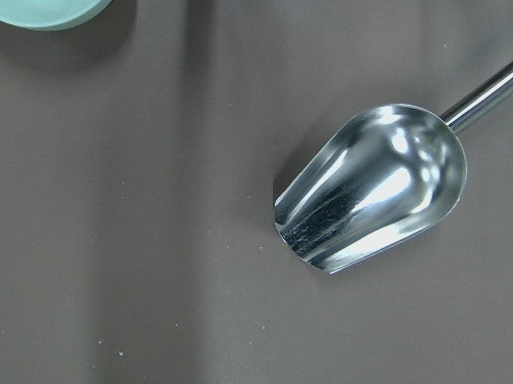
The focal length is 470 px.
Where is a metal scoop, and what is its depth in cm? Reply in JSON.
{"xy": [388, 178], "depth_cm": 36.3}
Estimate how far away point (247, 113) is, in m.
0.393
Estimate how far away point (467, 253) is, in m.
0.375
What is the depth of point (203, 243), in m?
0.387
